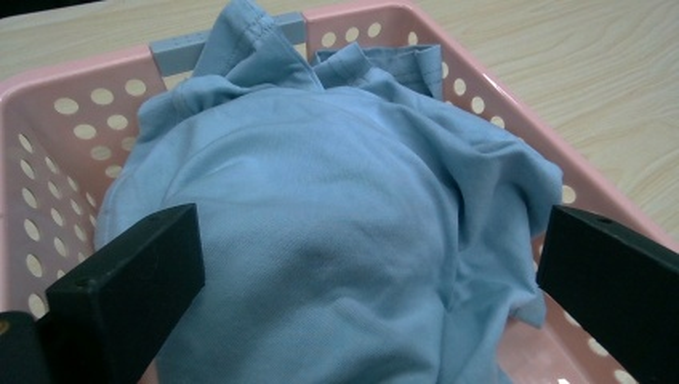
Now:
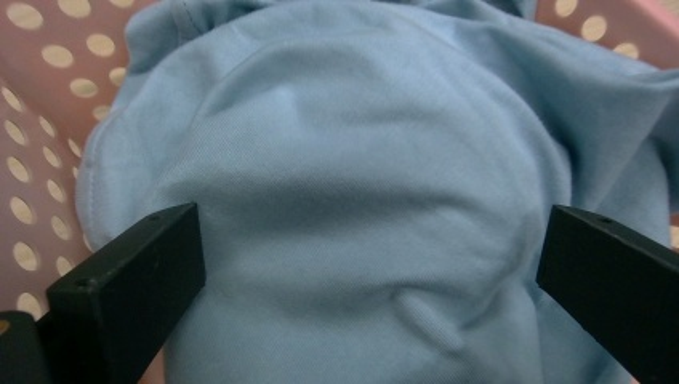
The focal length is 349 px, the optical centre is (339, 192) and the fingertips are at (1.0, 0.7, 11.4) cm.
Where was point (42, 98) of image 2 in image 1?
[70, 162]
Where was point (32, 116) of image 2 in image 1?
[63, 176]
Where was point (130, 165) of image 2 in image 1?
[135, 211]
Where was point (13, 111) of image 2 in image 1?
[52, 174]
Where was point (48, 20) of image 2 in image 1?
[82, 107]
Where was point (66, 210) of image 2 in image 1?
[86, 247]
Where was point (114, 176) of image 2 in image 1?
[123, 219]
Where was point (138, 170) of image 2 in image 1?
[140, 214]
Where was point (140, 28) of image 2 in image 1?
[149, 110]
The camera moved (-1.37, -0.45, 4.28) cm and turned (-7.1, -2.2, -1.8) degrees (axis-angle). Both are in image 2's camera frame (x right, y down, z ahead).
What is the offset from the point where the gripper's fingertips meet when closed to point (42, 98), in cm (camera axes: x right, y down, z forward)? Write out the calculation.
Match in image 1: (70, 162)
Lens distortion: small
Corrected for the turn = (70, 162) rotated by (7.1, 2.2, 1.8) degrees = (87, 111)
Shift in x = 87 − 42 = 45 px
Pixels from centre = 87 − 339 = -252 px
Depth = (focal length × move right − pixels from centre × move ahead) ÷ shift = (349 × (-1.37) − (-252) × 4.28) ÷ 45 = (-478.13 − (-1078.56)) ÷ 45 = 600.43 ÷ 45 = 13.3 cm
Right of the camera ≈ -11.5 cm
Down from the camera ≈ -3.7 cm
From the fingertips = (right, down, depth) − fingertips = (-11.5, -3.7, 13.3) − (1.0, 0.7, 11.4) = (-12.5, -4.4, 1.9) cm
Between the fingers? no
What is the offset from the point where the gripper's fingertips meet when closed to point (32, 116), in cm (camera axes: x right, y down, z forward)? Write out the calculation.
Match in image 1: (63, 176)
Lens distortion: small
Corrected for the turn = (63, 176) rotated by (7.1, 2.2, 1.8) degrees = (82, 125)
Shift in x = 82 − 32 = 50 px
Pixels from centre = 82 − 339 = -257 px
Depth = (focal length × move right − pixels from centre × move ahead) ÷ shift = (349 × (-1.37) − (-257) × 4.28) ÷ 50 = (-478.13 − (-1099.96)) ÷ 50 = 621.83 ÷ 50 = 12.4 cm
Right of the camera = (x − centre x) × depth ÷ focal length = (32 − 339) × 12.4 ÷ 349 = -10.9 cm
Down from the camera = (y − centre y) × depth ÷ focal length = (116 − 192) × 12.4 ÷ 349 = -2.7 cm
From the fingertips = (right, down, depth) − fingertips = (-10.9, -2.7, 12.4) − (1.0, 0.7, 11.4) = (-11.9, -3.4, 1.0) cm
Between the fingers? no
